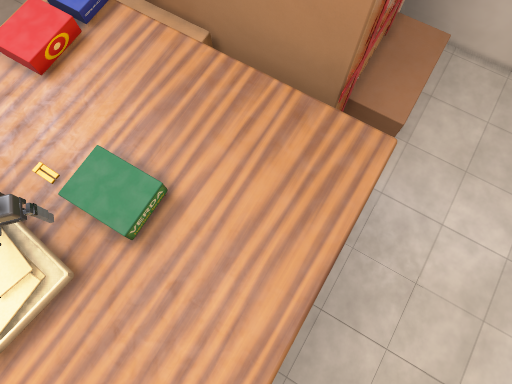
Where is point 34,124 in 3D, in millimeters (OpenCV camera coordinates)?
(-595, -181, 959)

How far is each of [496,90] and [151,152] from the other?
1796 mm

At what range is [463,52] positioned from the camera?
1901 mm

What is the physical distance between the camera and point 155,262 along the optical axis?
33.06 inches

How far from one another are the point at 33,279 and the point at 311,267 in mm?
638

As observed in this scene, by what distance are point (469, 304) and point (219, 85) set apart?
136.0 cm

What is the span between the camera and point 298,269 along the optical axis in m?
0.831

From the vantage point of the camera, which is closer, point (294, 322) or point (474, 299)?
point (294, 322)

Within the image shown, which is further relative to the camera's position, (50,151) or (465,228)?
(465,228)

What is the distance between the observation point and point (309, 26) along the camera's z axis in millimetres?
1006

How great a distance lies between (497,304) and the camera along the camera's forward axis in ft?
4.925

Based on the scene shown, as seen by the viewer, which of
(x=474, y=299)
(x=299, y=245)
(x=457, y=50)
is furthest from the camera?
(x=457, y=50)

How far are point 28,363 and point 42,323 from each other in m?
0.083

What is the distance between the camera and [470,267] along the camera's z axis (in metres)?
1.550

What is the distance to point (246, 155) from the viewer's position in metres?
0.923

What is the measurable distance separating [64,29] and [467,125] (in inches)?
69.30

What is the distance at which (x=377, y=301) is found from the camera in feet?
4.957

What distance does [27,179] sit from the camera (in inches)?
35.81

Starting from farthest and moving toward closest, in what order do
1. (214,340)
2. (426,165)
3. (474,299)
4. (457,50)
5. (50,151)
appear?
1. (457,50)
2. (426,165)
3. (474,299)
4. (50,151)
5. (214,340)

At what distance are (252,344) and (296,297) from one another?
0.140 metres

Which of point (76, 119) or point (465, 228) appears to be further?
point (465, 228)

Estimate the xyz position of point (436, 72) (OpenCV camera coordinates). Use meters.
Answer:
(0.941, -0.623, 1.864)

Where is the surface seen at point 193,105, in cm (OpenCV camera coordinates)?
(-17.0, -23.5, 97.1)
